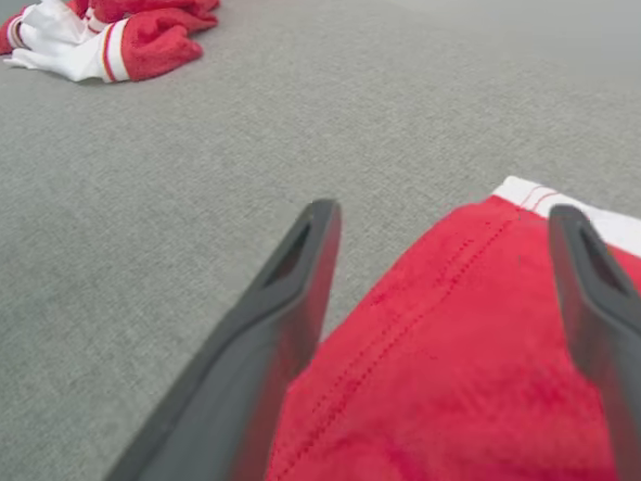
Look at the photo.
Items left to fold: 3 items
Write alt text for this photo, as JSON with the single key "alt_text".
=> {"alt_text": "Two dark gripper fingers over a red cloth with a white edge, with another red and white cloth crumpled in the background on a gray surface."}
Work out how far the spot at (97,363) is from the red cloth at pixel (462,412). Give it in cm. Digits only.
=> 14.3
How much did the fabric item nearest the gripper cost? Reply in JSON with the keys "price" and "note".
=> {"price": null, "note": "The price can't be told from the photo."}
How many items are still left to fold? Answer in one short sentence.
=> There are 3 items left to fold.
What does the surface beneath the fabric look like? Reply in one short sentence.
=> It is a plain gray surface with a fine, speckled texture.
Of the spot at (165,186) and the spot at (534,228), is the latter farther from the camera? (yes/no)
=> No
